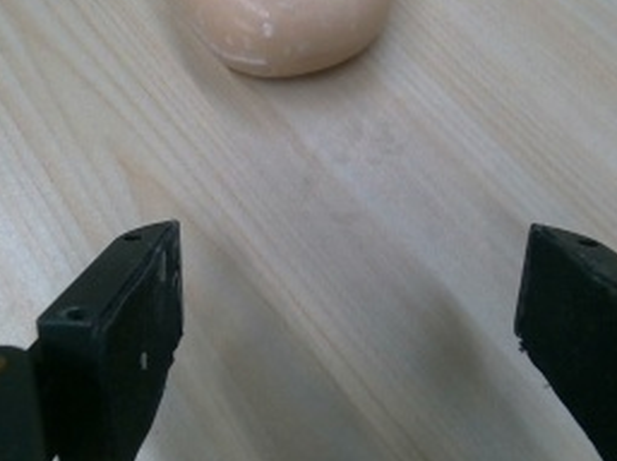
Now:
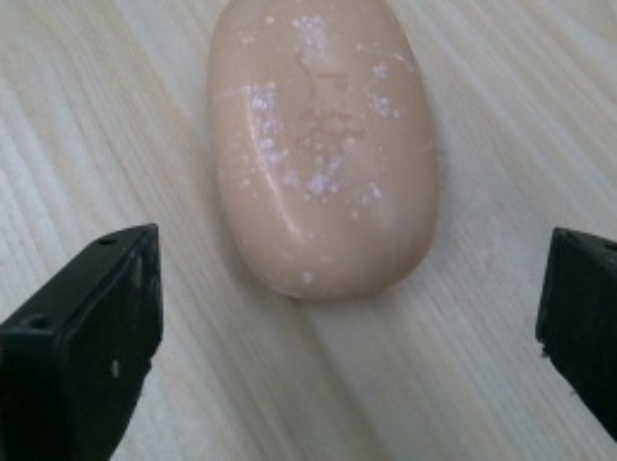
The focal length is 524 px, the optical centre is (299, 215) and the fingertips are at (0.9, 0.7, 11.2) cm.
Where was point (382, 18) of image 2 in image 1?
out of view
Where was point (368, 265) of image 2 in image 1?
[328, 7]
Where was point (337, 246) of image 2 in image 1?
out of view
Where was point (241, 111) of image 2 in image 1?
out of view
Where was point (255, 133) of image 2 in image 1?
out of view
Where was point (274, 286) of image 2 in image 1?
[236, 56]
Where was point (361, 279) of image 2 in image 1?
[323, 26]
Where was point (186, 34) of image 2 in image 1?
out of view
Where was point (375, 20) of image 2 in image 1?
out of view
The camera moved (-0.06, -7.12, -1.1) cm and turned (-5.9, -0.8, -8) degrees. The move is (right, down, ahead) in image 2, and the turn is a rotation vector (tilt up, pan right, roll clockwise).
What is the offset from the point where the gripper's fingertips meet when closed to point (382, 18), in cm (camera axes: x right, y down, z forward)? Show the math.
Same point in image 1: out of view, so can't triangulate
Depth: about 14.1 cm
Right of the camera = (x - centre x) * depth / focal length = (382 - 299) * 14.1 / 524 = 2.2 cm
Down from the camera = (y - centre y) * depth / focal length = (18 - 215) * 14.1 / 524 = -5.3 cm
Offset = (right, down, depth) - fingertips = (2.2, -5.3, 14.1) - (0.9, 0.7, 11.2) = (1.3, -6.0, 2.9) cm
Between the fingers? no
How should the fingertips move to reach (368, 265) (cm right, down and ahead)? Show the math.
Same point in image 1: (328, 7)
Lens distortion: small
With the camera's turn undone = (328, 7) rotated by (5.9, 0.8, 8) degrees = (371, -51)
Shift in y = -51 - 265 = -316 px
Pixels from centre = -51 - 215 = -266 px
Depth = (focal length * move down - pixels from centre * move ahead) / shift = (524 * (-7.12) - (-266) * (-1.1)) / (-316) = (-3730.88 - 292.6) / (-316) = -4023.48 / (-316) = 12.7 cm
Right of the camera = (x - centre x) * depth / focal length = (368 - 299) * 12.7 / 524 = 1.7 cm
Down from the camera = (y - centre y) * depth / focal length = (265 - 215) * 12.7 / 524 = 1.2 cm
Offset = (right, down, depth) - fingertips = (1.7, 1.2, 12.7) - (0.9, 0.7, 11.2) = (0.8, 0.5, 1.5) cm
Between the fingers? maybe
